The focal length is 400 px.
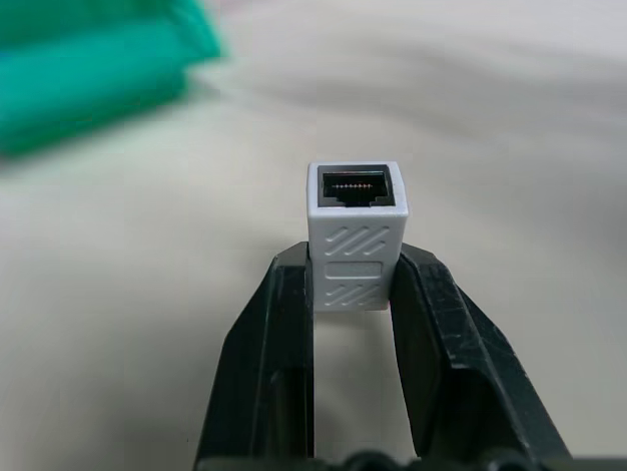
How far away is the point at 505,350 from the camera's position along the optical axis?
0.063m

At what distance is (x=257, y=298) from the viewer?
0.242 feet

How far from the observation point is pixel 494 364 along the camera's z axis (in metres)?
0.060

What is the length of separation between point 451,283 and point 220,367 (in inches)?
1.76

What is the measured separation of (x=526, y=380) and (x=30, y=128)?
19.7 centimetres

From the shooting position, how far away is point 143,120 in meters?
0.193

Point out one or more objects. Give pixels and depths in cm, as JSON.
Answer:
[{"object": "white coupler", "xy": [356, 234], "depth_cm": 8.3}]

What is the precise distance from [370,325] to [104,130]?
15.9 centimetres

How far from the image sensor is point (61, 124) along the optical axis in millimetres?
174

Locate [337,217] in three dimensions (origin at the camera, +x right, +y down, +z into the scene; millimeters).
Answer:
(5, -4, 80)

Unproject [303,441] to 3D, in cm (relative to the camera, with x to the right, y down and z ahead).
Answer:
(-0.2, 3.3, 6.4)

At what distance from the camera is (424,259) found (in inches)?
3.40

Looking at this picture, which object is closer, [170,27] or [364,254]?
[364,254]

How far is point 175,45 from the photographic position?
180mm

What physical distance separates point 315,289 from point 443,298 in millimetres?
33

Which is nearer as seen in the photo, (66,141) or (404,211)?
(404,211)

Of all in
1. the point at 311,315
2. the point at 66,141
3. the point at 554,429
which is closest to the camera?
the point at 554,429

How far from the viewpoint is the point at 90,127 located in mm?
186
